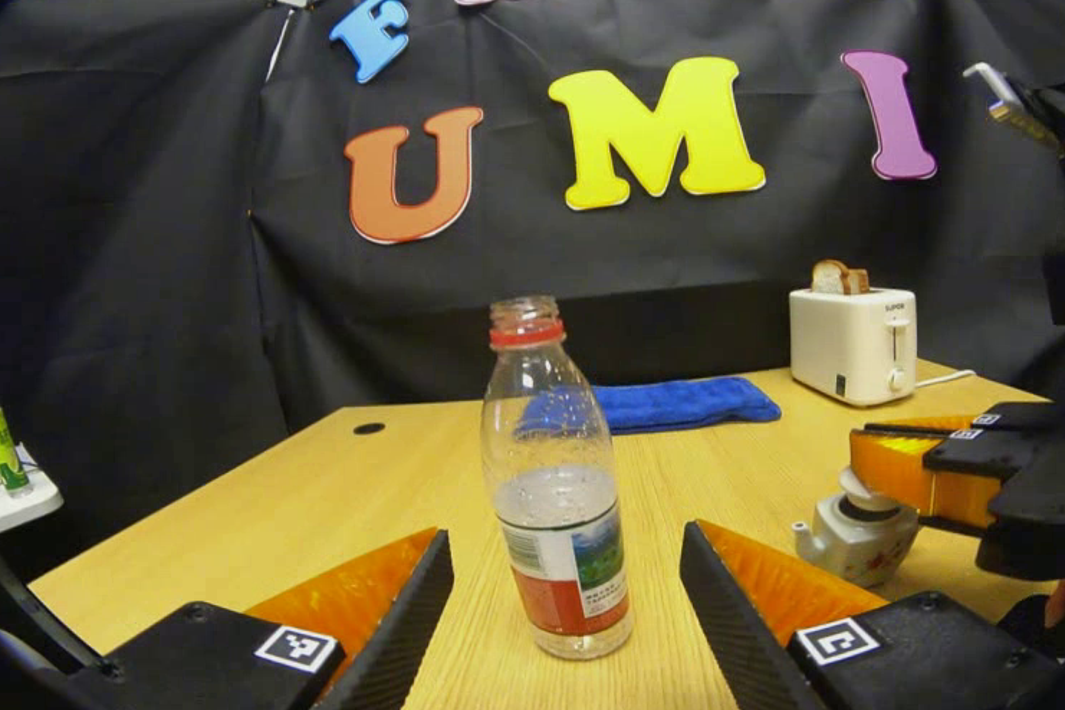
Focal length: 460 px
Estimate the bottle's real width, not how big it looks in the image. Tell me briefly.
For the bottle, the width is 2.0 inches.
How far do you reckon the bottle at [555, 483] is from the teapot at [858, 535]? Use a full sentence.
Going straight from the bottle to the teapot covers 6.1 inches.
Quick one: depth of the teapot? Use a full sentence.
The teapot has a depth from the camera of 7.0 inches.
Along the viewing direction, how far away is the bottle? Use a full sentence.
In camera coordinates, the bottle has a depth of 6.5 inches.
